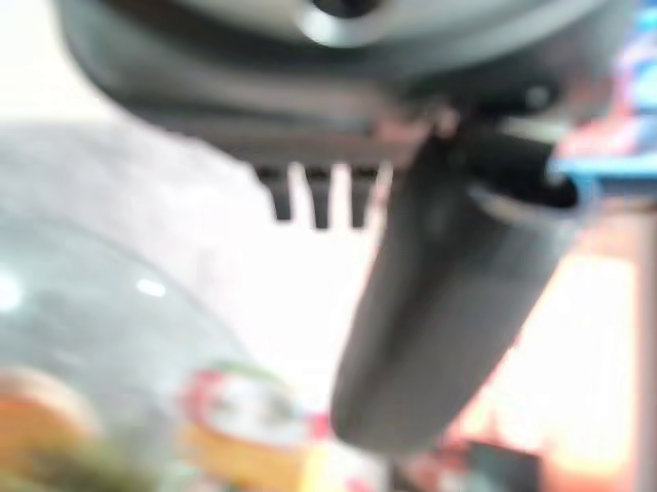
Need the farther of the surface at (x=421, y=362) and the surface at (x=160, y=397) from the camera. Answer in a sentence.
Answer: In this photo, of the surface at (x=421, y=362) and the surface at (x=160, y=397), the more distant one is the surface at (x=160, y=397).
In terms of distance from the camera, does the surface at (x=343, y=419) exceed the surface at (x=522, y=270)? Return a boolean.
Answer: true
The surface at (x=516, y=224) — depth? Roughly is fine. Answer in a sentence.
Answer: The photo places the surface at (x=516, y=224) at a depth of 4 centimetres.
